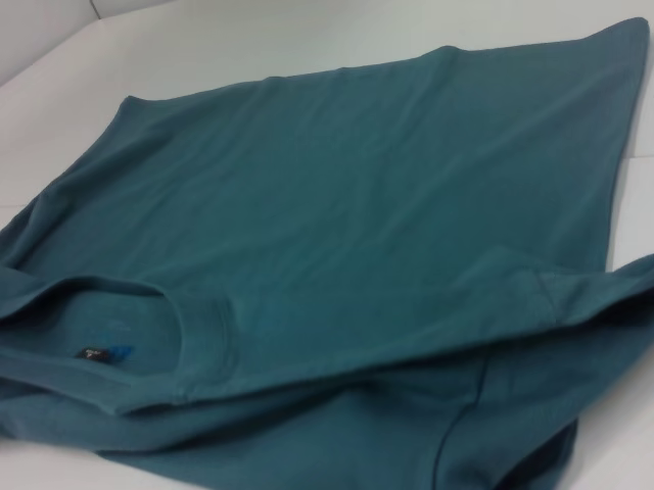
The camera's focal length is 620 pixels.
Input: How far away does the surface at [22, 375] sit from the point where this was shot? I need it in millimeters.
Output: 363 millimeters
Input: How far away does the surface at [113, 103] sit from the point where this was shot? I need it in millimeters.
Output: 761 millimeters
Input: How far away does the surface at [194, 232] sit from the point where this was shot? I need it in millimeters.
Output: 451 millimeters
